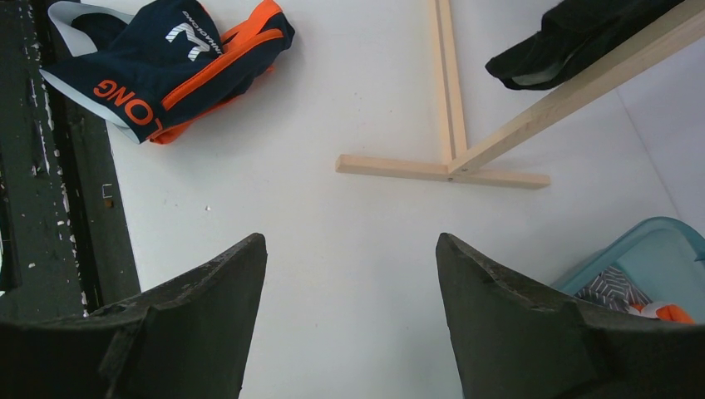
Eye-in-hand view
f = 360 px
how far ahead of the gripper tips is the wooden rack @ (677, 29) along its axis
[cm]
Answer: Roughly 11.1 centimeters.
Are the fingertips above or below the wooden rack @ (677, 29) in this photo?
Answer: Below.
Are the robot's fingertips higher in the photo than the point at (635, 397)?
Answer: Yes.
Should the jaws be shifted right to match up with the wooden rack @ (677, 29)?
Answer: Yes
